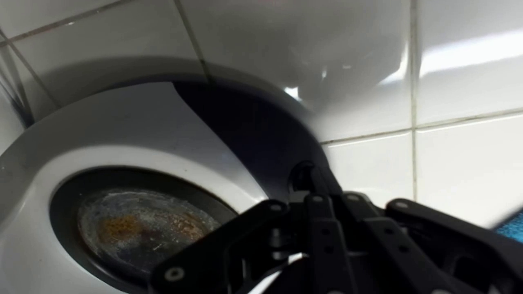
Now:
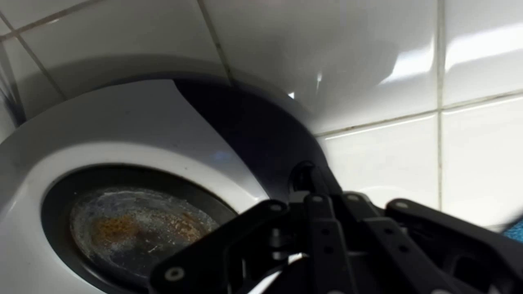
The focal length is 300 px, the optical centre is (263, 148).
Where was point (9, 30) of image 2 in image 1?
[3, 39]
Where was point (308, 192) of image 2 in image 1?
on the gripper
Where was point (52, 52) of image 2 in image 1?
[44, 60]
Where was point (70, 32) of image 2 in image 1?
[60, 41]
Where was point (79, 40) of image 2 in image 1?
[69, 48]
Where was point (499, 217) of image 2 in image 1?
hidden
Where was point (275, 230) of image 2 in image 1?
on the gripper
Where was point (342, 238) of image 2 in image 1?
on the gripper
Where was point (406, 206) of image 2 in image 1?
on the gripper
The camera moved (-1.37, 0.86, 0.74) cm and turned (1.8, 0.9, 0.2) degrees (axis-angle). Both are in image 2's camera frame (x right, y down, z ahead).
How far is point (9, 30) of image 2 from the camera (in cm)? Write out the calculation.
In image 1: (3, 39)
Lens distortion: small
With the camera's turn undone = (3, 39) rotated by (-1.8, -0.9, -0.2) degrees = (-3, 49)
Parallax in y = 49 - 30 = 19 px
Pixels from centre = 49 - 148 = -99 px
Depth = (focal length × move down - pixels from centre × move ahead) / parallax = (300 × 0.86 - (-99) × 0.74) / 19 = (258 - (-73.26)) / 19 = 331.26 / 19 = 17.4 cm
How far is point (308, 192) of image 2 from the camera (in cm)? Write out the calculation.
In image 1: it moves with the camera, so can't triangulate
Depth ≈ 13.6 cm
